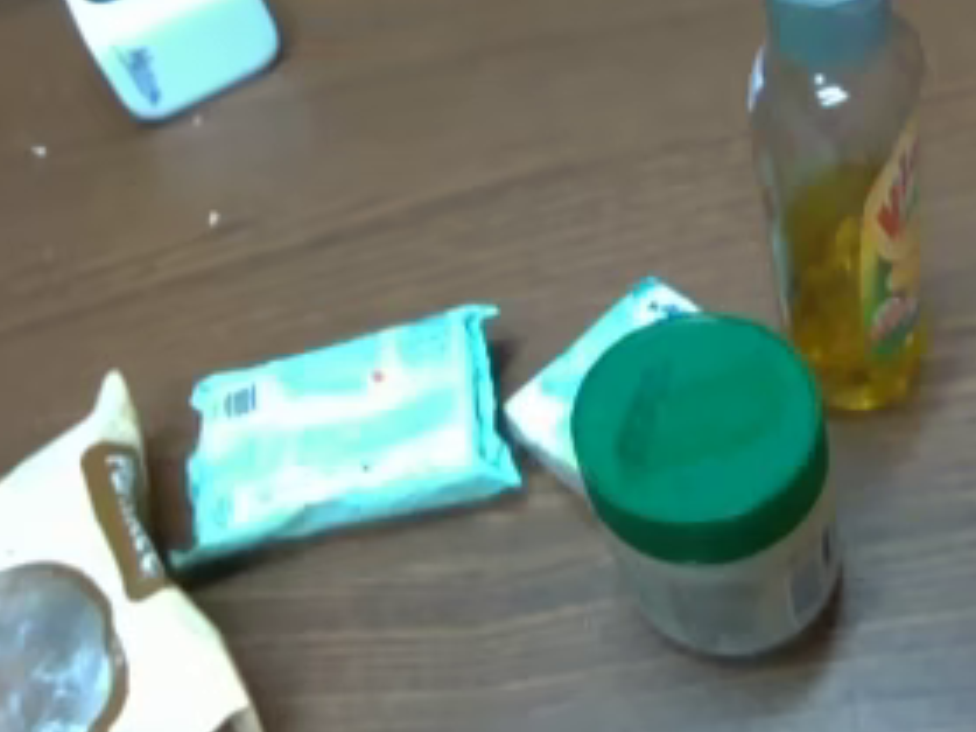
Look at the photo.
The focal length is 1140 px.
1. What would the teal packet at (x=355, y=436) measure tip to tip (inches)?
roughly 4.6in
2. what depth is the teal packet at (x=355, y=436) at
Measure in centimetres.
roughly 39.6cm
